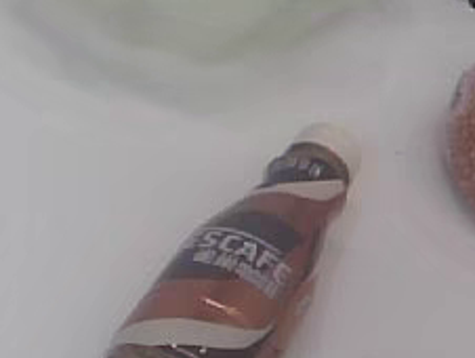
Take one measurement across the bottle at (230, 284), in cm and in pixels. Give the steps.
Actual size ~ 5.3 cm
Endpoints: (177, 251), (292, 324)
Apparent size = sqrt((292 - 177)**2 + (324 - 251)**2) = 136 px
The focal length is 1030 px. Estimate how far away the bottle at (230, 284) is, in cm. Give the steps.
Depth = focal length * actual size / apparent size = 1030 * 5.3 / 136 = 40.1 cm
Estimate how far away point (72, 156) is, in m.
0.512
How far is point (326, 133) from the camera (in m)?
0.466
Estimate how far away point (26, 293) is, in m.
0.459
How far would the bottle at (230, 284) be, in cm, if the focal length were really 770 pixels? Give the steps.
Depth = focal length * actual size / apparent size = 770 * 5.3 / 136 = 30.0 cm
